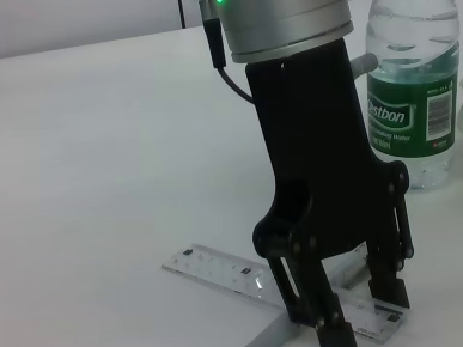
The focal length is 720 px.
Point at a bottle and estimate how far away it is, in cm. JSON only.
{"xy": [414, 28], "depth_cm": 44.3}
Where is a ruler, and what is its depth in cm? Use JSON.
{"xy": [373, 318], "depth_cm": 38.6}
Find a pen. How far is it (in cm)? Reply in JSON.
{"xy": [281, 330], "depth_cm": 37.5}
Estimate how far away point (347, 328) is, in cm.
34.5
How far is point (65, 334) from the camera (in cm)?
39.5
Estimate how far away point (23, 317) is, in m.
0.410
